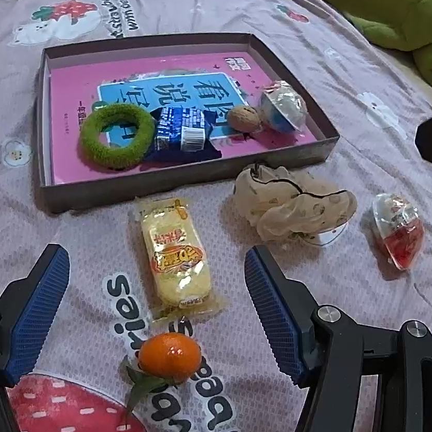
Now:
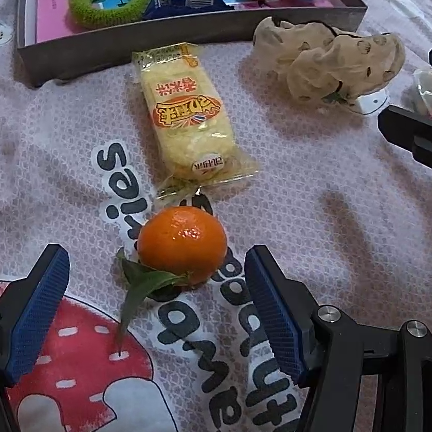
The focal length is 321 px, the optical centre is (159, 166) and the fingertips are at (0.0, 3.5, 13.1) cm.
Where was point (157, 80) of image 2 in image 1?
[155, 230]
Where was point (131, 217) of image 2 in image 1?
[133, 333]
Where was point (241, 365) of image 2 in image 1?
out of view
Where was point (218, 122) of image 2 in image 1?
[199, 269]
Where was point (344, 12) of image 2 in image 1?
[318, 145]
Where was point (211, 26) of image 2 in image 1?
[200, 172]
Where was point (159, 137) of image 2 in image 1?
[155, 279]
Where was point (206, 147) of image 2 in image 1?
[190, 290]
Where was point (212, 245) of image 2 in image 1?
[190, 360]
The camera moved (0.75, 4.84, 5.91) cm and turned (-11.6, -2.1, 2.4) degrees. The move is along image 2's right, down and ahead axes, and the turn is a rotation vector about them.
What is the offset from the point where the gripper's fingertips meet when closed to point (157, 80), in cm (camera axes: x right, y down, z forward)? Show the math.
Match in image 1: (155, 230)
Lens distortion: small
Without the rotation = (155, 230) rotated by (11.6, 2.1, -2.4) degrees = (168, 164)
Parallax in y = 164 - 80 = 84 px
Pixels from centre = 164 - 166 = -2 px
Depth = (focal length * move down - pixels from centre * move ahead) / parallax = (321 * 4.84 - (-2) * 5.91) / 84 = (1553.64 - (-11.82)) / 84 = 1565.46 / 84 = 18.6 cm
Right of the camera = (x - centre x) * depth / focal length = (157 - 159) * 18.6 / 321 = -0.1 cm
Down from the camera = (y - centre y) * depth / focal length = (80 - 166) * 18.6 / 321 = -5.0 cm
Offset = (right, down, depth) - fingertips = (-0.1, -5.0, 18.6) - (0.0, 3.5, 13.1) = (-0.1, -8.5, 5.5) cm
Between the fingers? no
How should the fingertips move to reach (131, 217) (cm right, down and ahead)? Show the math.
Match in image 1: (133, 333)
Lens distortion: too large to triangulate
Estimated depth ≈ 16.3 cm
Right of the camera = (x - centre x) * depth / focal length = (131 - 159) * 16.3 / 321 = -1.4 cm
Down from the camera = (y - centre y) * depth / focal length = (217 - 166) * 16.3 / 321 = 2.6 cm
Offset = (right, down, depth) - fingertips = (-1.4, 2.6, 16.3) - (0.0, 3.5, 13.1) = (-1.4, -0.9, 3.2) cm
Between the fingers? no
